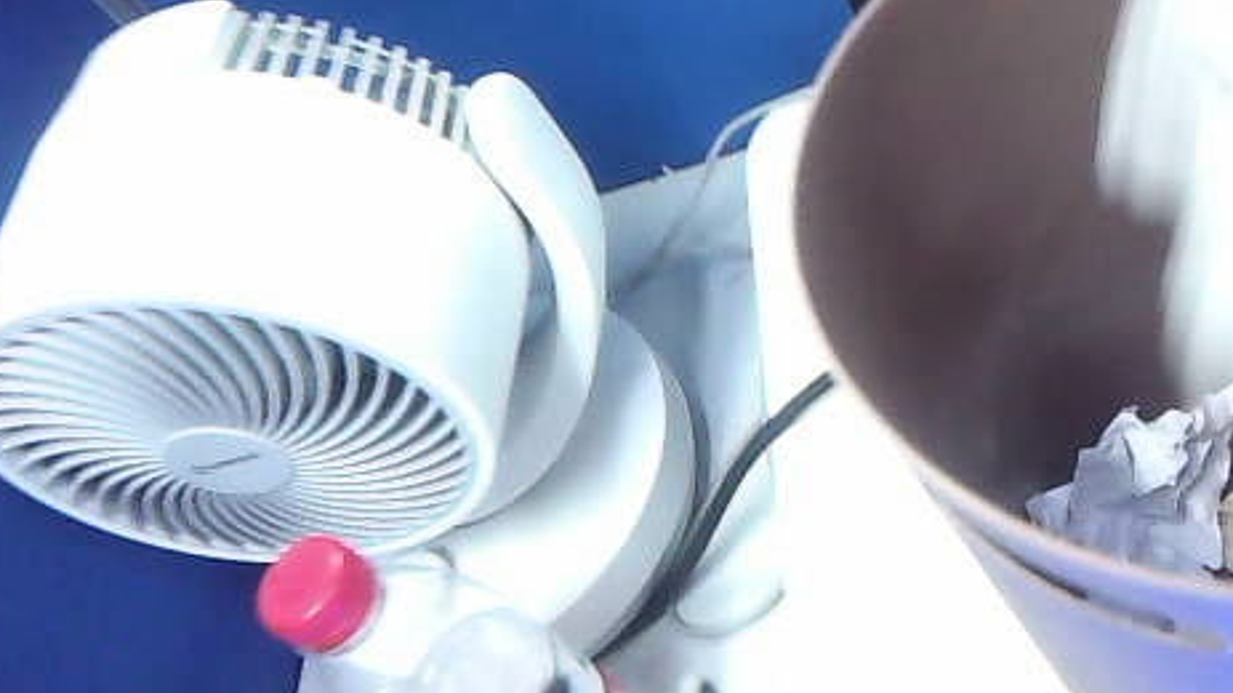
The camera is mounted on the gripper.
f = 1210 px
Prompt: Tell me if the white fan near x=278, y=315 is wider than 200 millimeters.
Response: yes

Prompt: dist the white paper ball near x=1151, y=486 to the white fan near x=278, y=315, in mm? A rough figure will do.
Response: It's about 296 millimeters.

